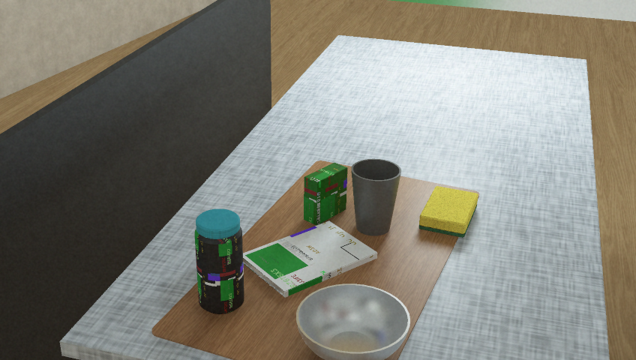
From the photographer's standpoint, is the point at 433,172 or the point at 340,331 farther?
the point at 433,172

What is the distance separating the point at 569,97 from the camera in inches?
71.69

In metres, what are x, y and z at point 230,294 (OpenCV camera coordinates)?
(-0.116, 0.152, 1.040)

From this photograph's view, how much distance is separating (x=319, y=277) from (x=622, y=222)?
1986 mm

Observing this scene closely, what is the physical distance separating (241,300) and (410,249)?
29.6cm

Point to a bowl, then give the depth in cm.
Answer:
[352, 322], 103.3 cm

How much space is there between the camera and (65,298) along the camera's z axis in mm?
1401

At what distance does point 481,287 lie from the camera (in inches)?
44.44

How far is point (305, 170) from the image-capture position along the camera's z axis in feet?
4.779

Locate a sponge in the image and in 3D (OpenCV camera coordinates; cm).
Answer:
(448, 211), at (21.2, 5.2, 126.9)

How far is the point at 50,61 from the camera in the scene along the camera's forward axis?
13.143 feet

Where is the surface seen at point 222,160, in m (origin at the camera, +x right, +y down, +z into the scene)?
(-0.253, -0.052, 2.065)

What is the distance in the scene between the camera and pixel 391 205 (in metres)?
1.227

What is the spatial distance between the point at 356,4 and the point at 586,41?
5.158ft

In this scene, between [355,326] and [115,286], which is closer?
[355,326]

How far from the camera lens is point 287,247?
1.192m

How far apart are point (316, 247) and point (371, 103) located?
650mm

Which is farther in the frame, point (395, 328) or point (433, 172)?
point (433, 172)

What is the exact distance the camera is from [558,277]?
115.5 centimetres
